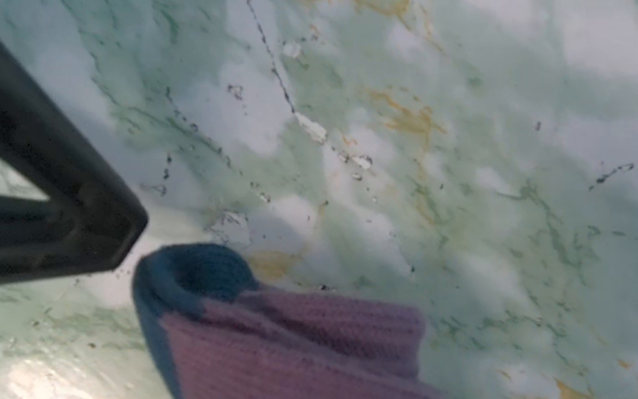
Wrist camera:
Input: Tell me how far into the scene the point at (317, 175) sits, measured from the camera. Use cm.
Output: about 15 cm
Input: What's the z-distance of the point at (112, 151) from the camera (cm)?
Output: about 14 cm
Input: what depth is the point at (101, 46) at
Use cm.
Output: about 15 cm
